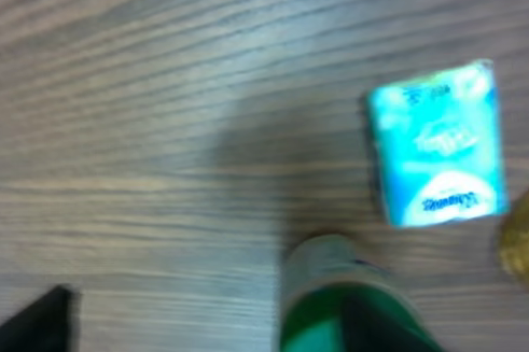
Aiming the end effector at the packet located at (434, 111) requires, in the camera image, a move up.
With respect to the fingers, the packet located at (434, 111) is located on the right.
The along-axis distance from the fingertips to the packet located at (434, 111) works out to 9.0 cm.
